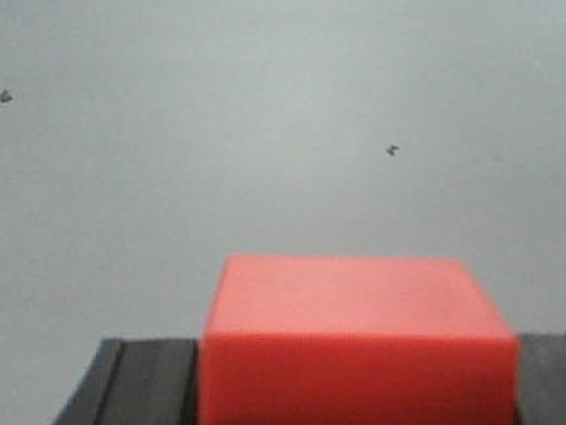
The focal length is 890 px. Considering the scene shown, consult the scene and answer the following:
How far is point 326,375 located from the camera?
0.097 meters

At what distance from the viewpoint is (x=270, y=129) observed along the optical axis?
155.1cm

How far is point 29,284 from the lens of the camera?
1.414 m

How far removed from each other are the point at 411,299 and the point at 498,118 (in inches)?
56.52

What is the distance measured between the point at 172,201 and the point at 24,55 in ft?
1.717

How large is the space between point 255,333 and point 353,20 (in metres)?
1.656

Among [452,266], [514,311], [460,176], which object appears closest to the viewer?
[452,266]

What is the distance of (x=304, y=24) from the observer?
1718 millimetres

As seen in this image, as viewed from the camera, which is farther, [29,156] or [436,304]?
[29,156]

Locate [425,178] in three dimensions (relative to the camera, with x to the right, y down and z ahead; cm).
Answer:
(23.1, -5.6, 143.2)

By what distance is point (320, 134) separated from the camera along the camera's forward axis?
5.001 feet

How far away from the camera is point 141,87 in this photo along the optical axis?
1.663 metres

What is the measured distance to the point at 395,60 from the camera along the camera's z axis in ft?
5.306

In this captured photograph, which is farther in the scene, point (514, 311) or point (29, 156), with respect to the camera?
point (29, 156)

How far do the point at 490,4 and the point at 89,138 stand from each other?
79.1 cm

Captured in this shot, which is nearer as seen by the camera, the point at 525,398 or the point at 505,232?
the point at 525,398

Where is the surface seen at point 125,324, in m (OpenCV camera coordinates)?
(-0.229, 0.163, 1.341)

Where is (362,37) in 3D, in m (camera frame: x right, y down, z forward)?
(0.150, -0.333, 1.668)

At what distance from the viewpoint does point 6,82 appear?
172.7 cm

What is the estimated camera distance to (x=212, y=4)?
5.883 feet

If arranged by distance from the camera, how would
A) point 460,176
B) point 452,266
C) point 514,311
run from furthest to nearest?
1. point 460,176
2. point 514,311
3. point 452,266

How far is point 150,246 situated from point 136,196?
0.112 m
